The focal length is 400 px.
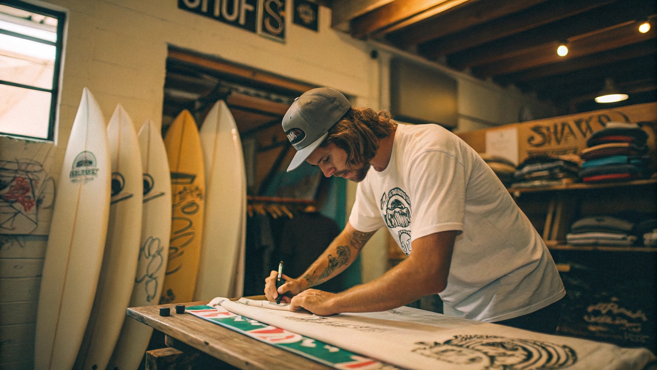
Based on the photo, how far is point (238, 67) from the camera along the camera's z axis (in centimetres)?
290

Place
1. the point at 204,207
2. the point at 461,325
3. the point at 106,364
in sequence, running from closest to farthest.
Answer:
the point at 461,325 < the point at 106,364 < the point at 204,207

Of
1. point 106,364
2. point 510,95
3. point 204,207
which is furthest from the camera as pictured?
point 510,95

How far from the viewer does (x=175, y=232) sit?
8.16 ft

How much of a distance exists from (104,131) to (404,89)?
101 inches

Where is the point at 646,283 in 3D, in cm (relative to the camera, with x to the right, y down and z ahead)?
(210, 65, 264)

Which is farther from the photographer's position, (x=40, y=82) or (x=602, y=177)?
(x=602, y=177)

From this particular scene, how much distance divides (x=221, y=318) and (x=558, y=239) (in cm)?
285

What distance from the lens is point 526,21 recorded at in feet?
10.6

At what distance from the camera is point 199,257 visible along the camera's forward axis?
8.27 feet

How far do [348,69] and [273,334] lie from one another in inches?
115

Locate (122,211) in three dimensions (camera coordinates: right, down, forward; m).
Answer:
(-1.16, 0.15, 2.25)

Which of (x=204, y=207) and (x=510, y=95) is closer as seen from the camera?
(x=204, y=207)

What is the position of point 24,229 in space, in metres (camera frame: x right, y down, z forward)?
(-1.57, 0.23, 2.07)

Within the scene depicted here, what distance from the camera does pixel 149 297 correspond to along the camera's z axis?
2250 mm

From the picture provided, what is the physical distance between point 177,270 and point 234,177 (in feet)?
2.32

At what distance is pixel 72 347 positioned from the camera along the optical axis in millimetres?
1984

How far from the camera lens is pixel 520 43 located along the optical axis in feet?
12.1

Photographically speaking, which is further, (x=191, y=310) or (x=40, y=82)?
(x=40, y=82)

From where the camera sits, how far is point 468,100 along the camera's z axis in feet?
14.8

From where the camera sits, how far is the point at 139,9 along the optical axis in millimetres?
2473

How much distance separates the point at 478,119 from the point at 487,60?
0.76 metres

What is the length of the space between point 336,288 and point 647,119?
255 cm
